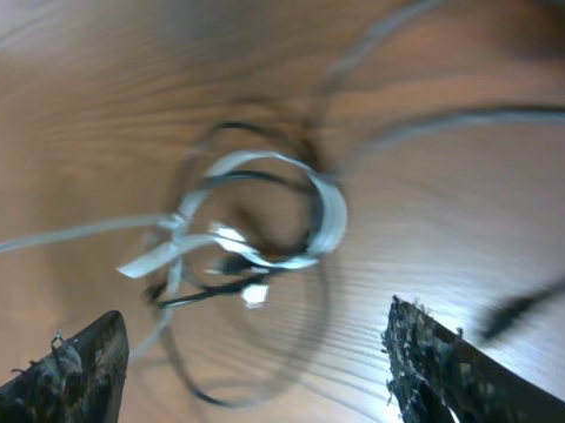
(1) How far away from the viewer does point (407, 156) sit? Tell me briefly.
Solution: Point (407, 156) sits about 21.2 cm away.
(2) Distance of point (1, 344) from the lens? Tell me briefly.
Solution: Depth: 68.8 cm.
(3) How much farther from the viewer is point (186, 199) than point (473, 128)? Tell me briefly.
Solution: That's about 12.8 cm.
(4) Distance of point (124, 262) from camera < 17 cm? Reply YES or NO.
Solution: NO.
